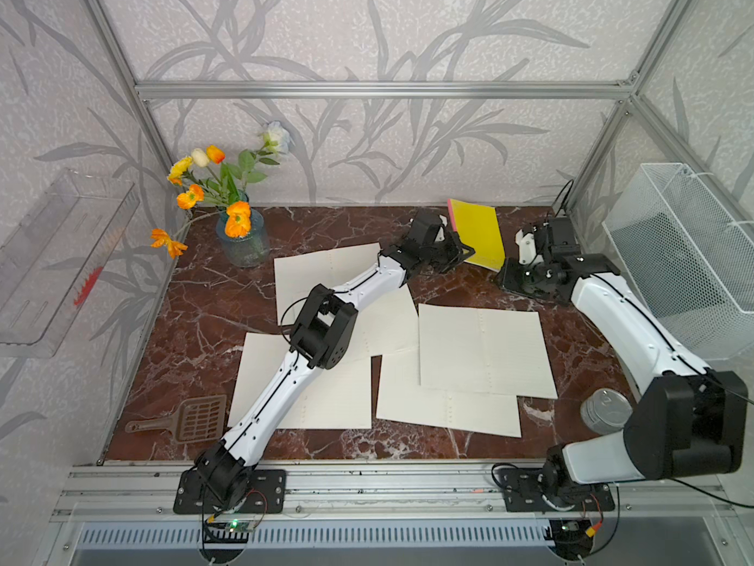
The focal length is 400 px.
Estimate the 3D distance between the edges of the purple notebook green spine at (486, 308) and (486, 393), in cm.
20.8
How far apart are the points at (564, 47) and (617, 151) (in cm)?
33.3
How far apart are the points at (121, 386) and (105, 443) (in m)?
0.124
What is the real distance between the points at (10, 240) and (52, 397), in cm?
30.4
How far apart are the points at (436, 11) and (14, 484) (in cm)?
116.8
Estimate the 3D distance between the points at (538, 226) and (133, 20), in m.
0.928
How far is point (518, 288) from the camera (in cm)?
77.3
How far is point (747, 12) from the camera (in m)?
0.707
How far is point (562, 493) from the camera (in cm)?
68.4
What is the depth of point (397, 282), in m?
0.813
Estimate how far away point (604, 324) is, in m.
0.546
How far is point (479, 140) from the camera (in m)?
1.111
